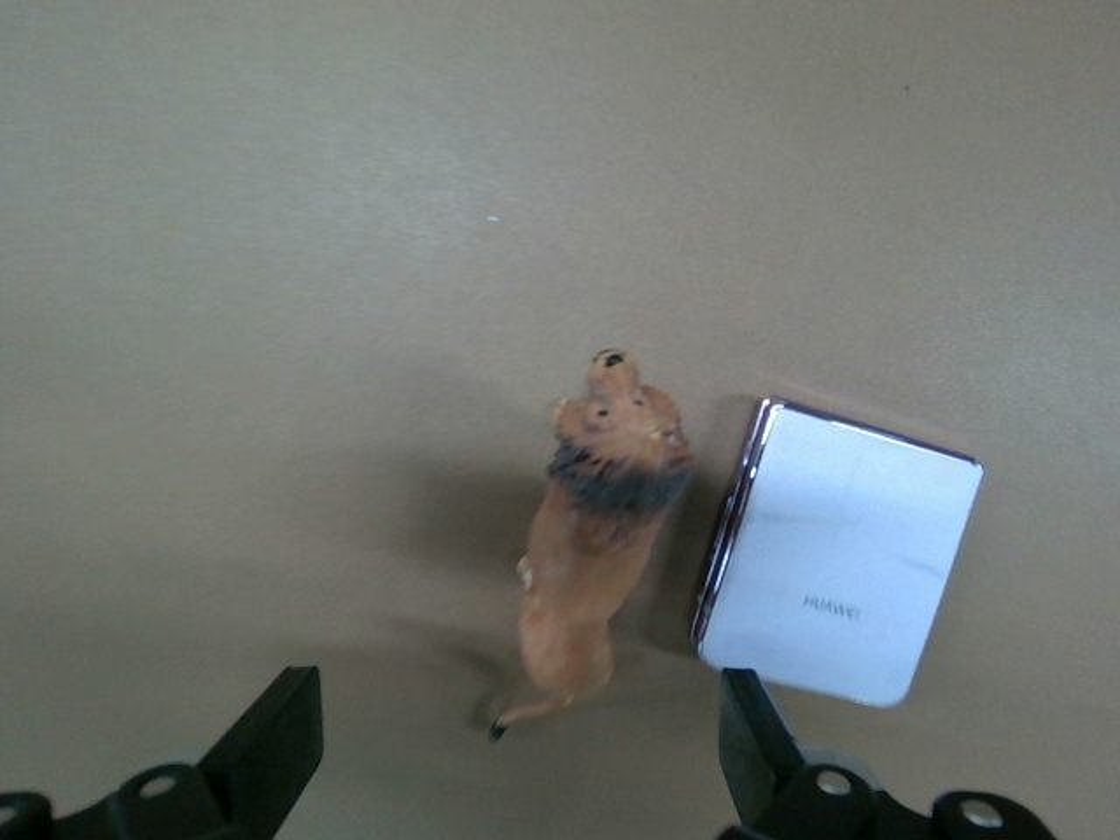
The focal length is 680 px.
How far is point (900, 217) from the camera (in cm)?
21.4
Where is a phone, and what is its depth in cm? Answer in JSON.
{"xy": [846, 511], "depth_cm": 20.7}
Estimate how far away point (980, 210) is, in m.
0.216
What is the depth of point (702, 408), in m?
0.218
